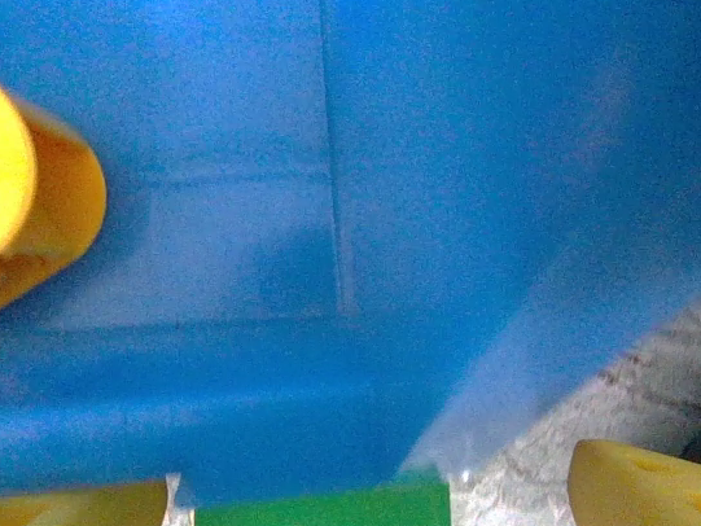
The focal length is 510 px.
| range to the spot at (211, 233) | 121 mm |
| the spot at (113, 119) z distance from camera | 119 mm |
| depth reading for the spot at (518, 434) | 129 mm |
| the spot at (113, 119) → the spot at (97, 122) length | 3 mm |
| Euclidean distance the spot at (491, 413) to the spot at (446, 153) | 67 mm |
| the spot at (533, 349) distance from viewpoint | 129 mm |
